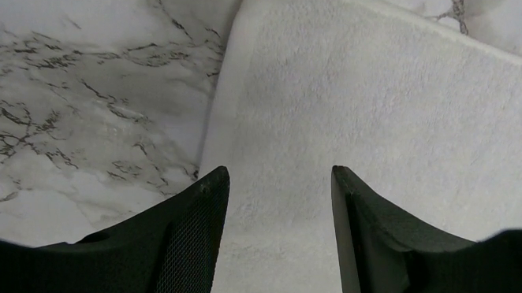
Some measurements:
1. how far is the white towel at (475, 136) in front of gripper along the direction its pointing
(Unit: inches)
2.6 in.
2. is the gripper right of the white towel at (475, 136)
No.
